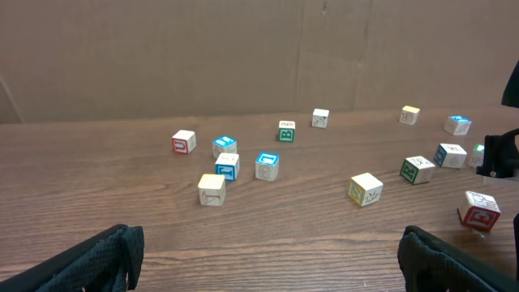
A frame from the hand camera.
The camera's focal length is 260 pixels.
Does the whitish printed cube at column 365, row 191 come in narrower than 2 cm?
no

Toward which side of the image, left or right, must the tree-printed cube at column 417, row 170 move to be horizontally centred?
left

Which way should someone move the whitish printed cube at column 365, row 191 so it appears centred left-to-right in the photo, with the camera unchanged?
left

